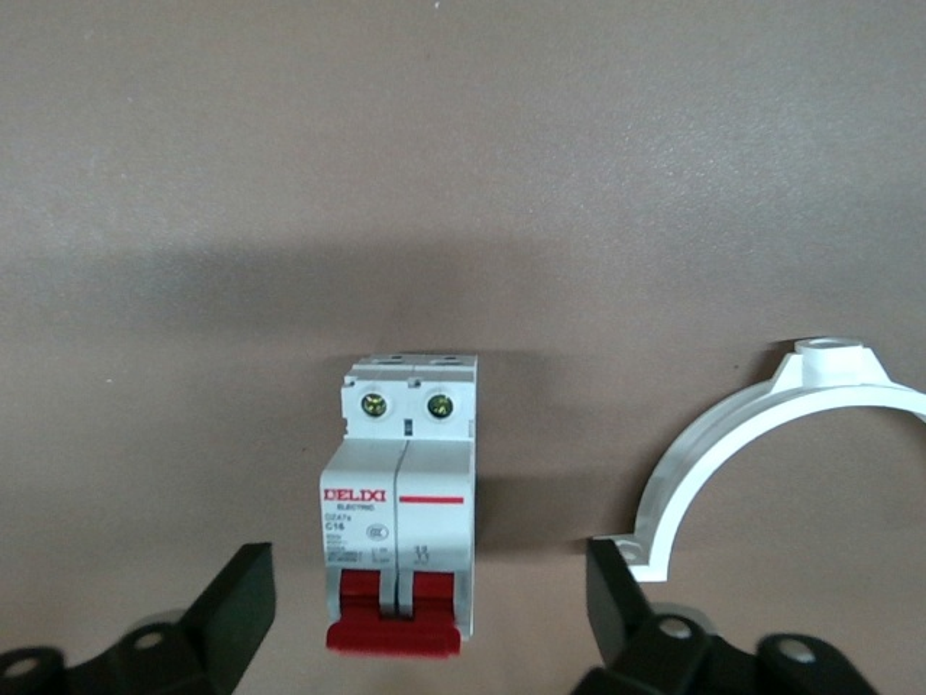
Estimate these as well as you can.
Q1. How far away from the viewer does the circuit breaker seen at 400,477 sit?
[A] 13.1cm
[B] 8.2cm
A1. [A]

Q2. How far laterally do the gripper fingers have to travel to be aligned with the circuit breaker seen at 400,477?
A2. left: 0.5cm

